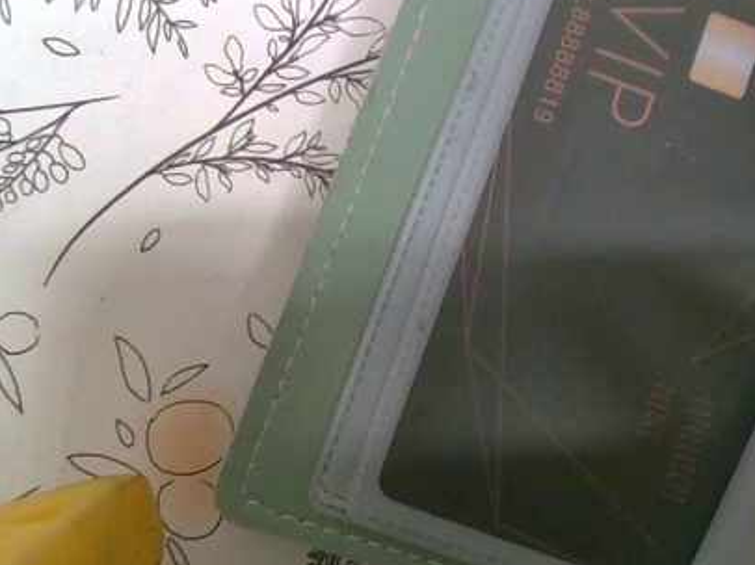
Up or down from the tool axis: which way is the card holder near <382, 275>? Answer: up
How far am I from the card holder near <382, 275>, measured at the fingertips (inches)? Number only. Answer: 1.3
